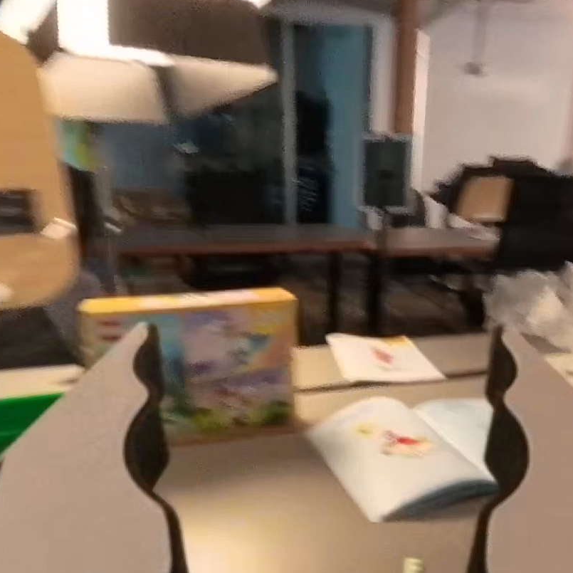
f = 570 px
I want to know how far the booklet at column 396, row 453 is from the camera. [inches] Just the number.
19.5
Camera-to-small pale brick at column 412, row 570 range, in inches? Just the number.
14.2
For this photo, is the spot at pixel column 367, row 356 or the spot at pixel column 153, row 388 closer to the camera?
spot at pixel column 153, row 388
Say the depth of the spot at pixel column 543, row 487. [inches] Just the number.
3.1
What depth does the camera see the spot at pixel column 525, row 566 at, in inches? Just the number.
2.6
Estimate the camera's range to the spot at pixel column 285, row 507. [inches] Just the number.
17.8
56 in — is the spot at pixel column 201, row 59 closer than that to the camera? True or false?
true
